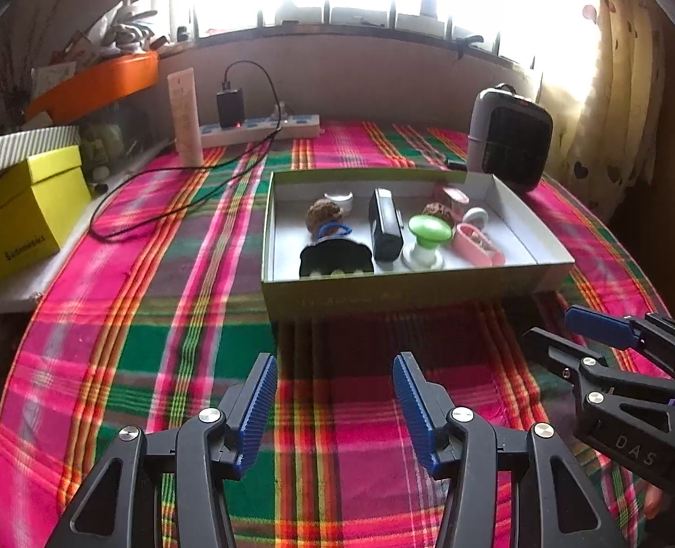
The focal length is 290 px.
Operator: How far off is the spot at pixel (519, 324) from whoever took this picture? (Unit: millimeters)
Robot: 177 mm
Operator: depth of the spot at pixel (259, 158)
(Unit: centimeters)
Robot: 36.7 cm
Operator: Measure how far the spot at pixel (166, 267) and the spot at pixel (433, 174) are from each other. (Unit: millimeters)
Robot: 267 mm
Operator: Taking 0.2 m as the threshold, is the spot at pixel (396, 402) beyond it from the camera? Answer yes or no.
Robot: no
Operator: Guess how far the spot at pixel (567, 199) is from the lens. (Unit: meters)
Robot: 0.364 m
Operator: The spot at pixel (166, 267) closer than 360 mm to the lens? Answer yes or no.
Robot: yes
